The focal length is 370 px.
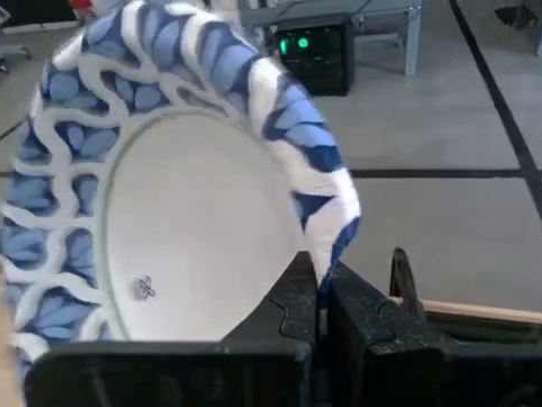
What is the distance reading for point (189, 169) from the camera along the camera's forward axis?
0.153 meters

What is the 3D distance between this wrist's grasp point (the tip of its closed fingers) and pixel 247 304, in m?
0.048

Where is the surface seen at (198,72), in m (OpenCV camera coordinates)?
(-0.024, -0.043, 0.120)

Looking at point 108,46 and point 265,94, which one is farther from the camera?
point 108,46

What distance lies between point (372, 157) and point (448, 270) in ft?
2.715

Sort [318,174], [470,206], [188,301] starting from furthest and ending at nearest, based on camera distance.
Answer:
[470,206] → [188,301] → [318,174]

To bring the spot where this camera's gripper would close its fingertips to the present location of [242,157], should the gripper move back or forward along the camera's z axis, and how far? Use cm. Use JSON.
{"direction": "forward", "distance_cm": 2.8}

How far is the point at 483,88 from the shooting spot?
95.58 inches

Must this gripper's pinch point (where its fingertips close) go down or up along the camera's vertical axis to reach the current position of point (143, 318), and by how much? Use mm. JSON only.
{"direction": "down", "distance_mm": 35}

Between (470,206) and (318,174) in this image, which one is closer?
(318,174)

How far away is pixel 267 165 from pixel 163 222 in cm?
6.3

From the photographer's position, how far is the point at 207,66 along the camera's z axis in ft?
0.369

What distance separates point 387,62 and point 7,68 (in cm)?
413.6

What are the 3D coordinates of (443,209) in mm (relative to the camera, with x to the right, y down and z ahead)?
(783, 29, 1631)

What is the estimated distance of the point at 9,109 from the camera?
326.7 cm

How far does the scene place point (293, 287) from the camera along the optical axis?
3.11 inches

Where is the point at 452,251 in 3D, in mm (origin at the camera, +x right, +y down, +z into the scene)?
(733, 194, 1447)

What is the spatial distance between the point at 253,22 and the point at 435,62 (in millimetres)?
1491

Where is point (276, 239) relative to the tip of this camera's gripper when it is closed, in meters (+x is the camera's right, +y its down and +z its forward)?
(-0.012, -0.006, 0.026)

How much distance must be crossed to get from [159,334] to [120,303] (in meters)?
0.027

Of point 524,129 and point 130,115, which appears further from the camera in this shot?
point 524,129

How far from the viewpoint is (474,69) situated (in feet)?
8.748

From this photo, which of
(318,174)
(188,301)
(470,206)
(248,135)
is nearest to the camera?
(318,174)

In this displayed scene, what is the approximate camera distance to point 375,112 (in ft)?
7.845

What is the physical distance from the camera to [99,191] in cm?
17.5

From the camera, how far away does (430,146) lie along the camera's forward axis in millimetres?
2015

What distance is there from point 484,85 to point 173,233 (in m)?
2.882
